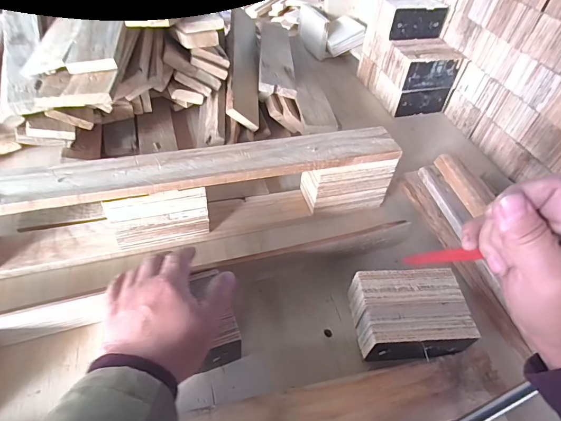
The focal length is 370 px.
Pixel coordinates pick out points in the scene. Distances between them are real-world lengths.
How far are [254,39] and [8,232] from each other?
0.580m

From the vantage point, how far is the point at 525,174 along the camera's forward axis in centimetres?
63.9

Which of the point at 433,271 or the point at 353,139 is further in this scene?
the point at 353,139

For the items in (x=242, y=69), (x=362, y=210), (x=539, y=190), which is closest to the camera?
(x=539, y=190)

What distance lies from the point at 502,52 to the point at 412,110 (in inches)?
7.18

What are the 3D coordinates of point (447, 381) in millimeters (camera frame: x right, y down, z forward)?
(187, 191, 414)

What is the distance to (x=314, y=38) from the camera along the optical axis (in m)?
0.932

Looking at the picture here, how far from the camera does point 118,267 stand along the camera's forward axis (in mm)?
497

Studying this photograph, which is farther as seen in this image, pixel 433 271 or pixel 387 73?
pixel 387 73

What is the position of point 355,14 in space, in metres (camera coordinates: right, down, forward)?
(0.200, -0.523, 0.983)

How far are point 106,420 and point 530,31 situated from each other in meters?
0.761

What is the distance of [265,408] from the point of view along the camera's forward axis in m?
0.375

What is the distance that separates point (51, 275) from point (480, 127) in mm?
769

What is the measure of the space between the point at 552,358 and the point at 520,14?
58.7cm

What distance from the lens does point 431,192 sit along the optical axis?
58.6 centimetres

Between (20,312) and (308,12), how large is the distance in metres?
0.880

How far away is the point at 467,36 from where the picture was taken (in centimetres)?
71.9

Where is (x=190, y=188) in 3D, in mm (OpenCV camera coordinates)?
(-111, -27, 453)

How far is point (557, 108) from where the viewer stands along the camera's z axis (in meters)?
0.577

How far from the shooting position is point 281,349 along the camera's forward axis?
43.5 centimetres

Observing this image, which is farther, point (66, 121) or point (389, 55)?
point (389, 55)

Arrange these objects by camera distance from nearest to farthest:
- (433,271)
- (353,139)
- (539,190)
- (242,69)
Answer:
(539,190)
(433,271)
(353,139)
(242,69)

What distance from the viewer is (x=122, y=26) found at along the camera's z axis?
1.708ft
